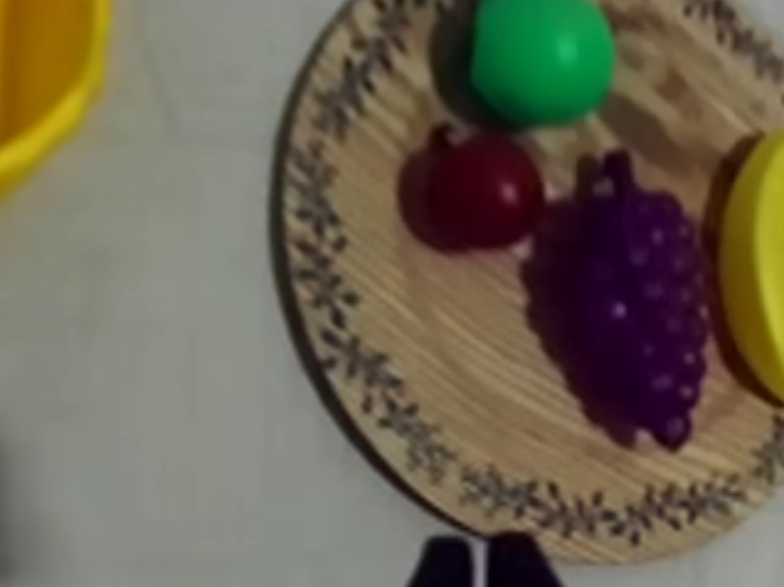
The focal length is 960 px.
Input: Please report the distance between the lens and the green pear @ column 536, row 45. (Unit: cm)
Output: Roughly 39.4 cm.
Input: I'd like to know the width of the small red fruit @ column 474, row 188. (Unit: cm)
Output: Around 5.0 cm across.
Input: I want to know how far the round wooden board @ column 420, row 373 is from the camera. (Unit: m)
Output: Depth: 0.412 m.
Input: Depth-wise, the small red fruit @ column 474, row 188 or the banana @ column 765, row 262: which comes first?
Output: That's the small red fruit.
